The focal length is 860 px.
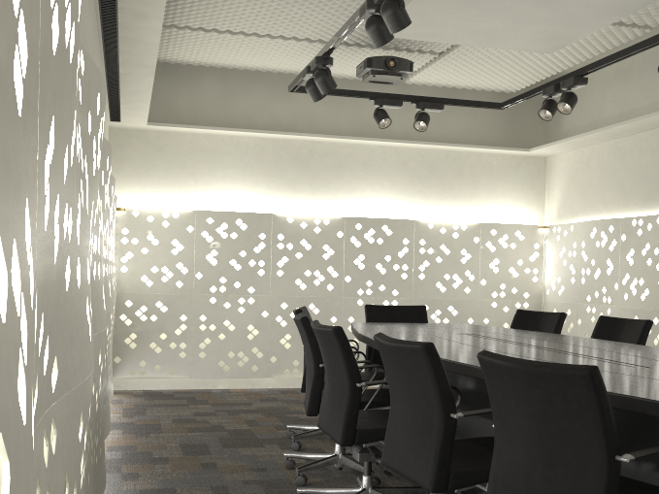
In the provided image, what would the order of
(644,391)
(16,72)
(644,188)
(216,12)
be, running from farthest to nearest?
(644,188) > (216,12) > (644,391) > (16,72)

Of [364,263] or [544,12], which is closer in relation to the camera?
[544,12]

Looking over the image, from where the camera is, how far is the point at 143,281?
6.61m

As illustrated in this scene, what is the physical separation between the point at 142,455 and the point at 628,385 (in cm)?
277

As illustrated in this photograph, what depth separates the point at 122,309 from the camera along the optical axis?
6.58 metres

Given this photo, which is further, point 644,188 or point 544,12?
point 644,188

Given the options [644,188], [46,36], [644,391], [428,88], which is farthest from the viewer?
[428,88]

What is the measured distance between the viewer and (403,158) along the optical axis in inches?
286

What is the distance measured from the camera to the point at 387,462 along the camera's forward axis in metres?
2.81

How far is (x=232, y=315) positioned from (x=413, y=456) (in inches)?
169

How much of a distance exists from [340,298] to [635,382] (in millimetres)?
4609

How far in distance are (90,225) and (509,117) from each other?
233 inches

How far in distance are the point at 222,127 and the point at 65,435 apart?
554 cm

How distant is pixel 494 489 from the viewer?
2245 millimetres

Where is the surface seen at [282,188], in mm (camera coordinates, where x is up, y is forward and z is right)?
(469, 7029, -375)

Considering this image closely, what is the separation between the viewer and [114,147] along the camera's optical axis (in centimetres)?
674

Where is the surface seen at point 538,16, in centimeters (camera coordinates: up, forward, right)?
(106, 398, 96)

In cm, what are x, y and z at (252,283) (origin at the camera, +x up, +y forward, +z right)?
(-29, 682, -60)

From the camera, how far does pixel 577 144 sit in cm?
679

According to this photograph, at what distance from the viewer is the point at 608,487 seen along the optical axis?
1.93 m

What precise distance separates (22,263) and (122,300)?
6.13 meters

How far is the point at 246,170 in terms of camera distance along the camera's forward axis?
274 inches
